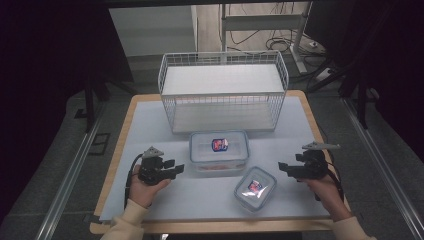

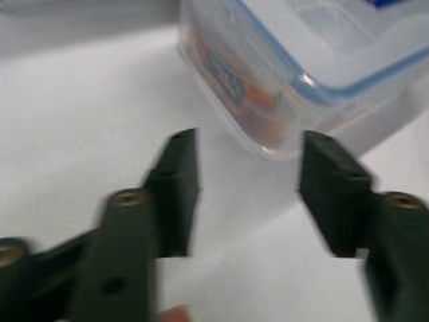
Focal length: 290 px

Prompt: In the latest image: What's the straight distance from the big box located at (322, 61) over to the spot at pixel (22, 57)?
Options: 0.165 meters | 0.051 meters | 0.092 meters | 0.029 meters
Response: 0.165 meters

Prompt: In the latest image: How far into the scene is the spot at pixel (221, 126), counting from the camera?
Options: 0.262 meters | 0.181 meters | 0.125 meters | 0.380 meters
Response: 0.181 meters

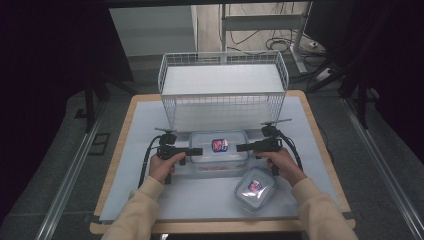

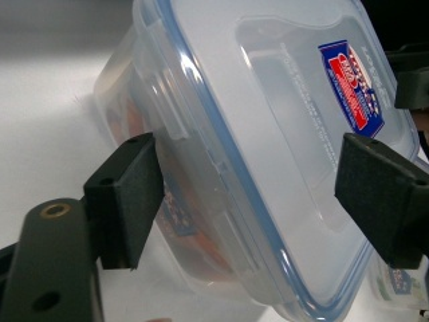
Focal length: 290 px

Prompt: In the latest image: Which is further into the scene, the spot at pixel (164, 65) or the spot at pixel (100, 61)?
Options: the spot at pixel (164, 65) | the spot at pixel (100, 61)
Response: the spot at pixel (100, 61)

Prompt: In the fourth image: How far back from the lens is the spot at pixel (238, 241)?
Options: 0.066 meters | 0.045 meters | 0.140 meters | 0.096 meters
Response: 0.096 meters

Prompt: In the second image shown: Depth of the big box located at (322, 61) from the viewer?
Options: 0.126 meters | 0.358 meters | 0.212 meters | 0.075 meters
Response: 0.126 meters

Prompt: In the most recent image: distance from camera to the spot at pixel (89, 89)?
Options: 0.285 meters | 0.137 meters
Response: 0.137 meters

